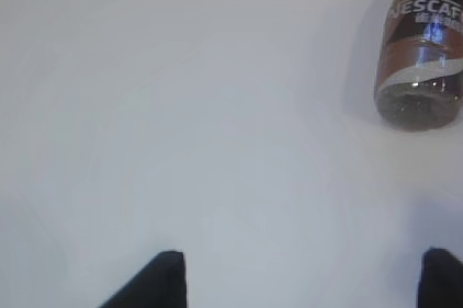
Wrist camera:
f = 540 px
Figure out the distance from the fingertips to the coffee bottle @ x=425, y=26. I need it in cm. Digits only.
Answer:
25.9
